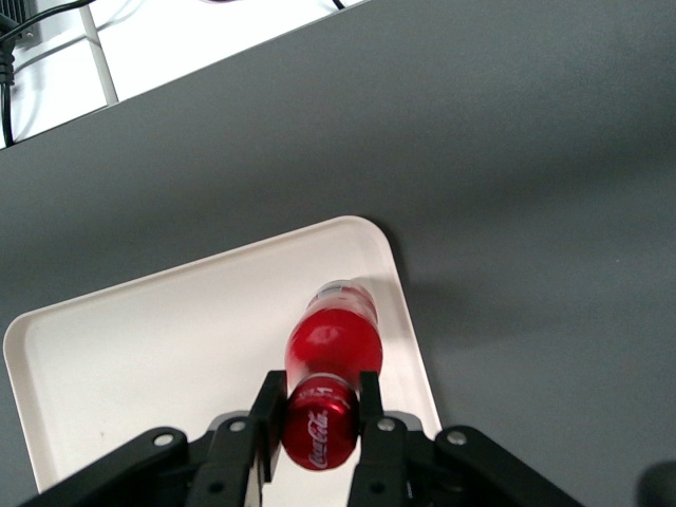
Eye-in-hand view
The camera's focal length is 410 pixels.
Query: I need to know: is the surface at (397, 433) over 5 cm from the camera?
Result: yes
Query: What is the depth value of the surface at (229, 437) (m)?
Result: 0.103 m
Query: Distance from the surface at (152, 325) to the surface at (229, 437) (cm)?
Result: 29.9 cm
